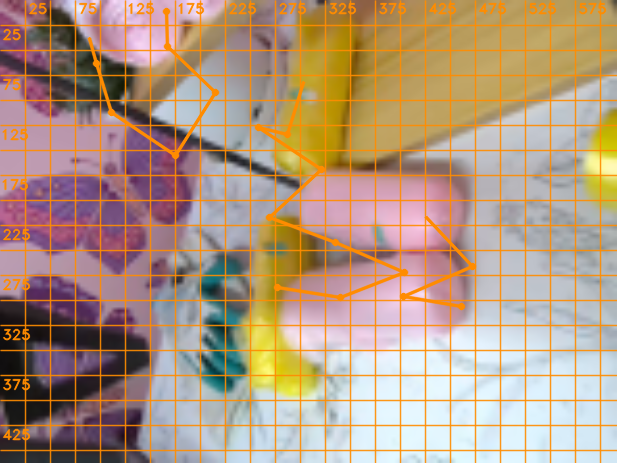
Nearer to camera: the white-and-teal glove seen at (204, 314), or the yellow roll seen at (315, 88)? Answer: yellow roll
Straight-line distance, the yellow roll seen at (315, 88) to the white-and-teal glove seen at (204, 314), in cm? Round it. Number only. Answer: 25
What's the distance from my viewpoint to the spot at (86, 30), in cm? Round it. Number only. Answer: 28
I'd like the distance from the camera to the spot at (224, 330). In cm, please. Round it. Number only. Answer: 48
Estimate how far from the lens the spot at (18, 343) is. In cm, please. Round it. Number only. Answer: 26
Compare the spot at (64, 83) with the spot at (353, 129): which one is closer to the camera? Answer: spot at (64, 83)
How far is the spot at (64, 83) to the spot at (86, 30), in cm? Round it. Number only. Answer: 6
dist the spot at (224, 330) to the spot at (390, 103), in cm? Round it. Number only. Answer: 26
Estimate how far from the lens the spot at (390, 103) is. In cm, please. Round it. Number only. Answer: 38
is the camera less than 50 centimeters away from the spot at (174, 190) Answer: no
